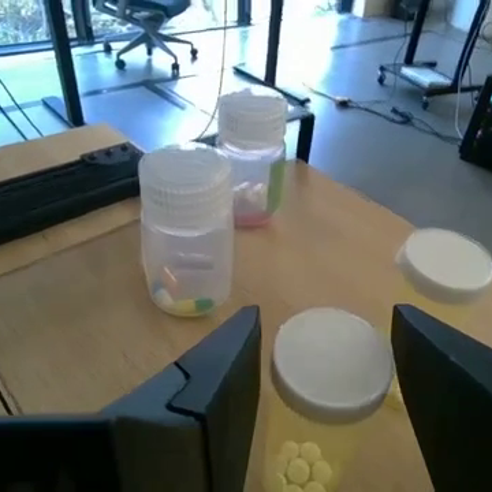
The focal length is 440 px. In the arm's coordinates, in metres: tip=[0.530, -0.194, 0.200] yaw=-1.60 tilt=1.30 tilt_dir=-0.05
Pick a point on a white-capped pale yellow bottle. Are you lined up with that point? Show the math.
White-capped pale yellow bottle: at (327, 368)
Spot straight below the gripper: (334, 320)
Offset right in the image ≈ -0.003 m
Offset up in the image ≈ -0.018 m
Image right, in the arm's axes = (cos(yaw), sin(yaw)) = (cos(-1.60), sin(-1.60)) = (-0.029, -1.000)
Image up, in the arm's axes = (-sin(yaw), cos(yaw)) = (1.000, -0.029)
Move = offset right × image right + offset up × image up = -0.003 × (-0.029, -1.000) + (-0.018) × (1.000, -0.029) = (-0.018, 0.004) m
New position = tip + move = (0.530, -0.194) + (-0.018, 0.004) = (0.512, -0.190) m
Length of the move = √((-0.018)² + 0.004²) = 0.018 m
Lined up (within 0.02 m)? 0.018 < 0.02, so yes
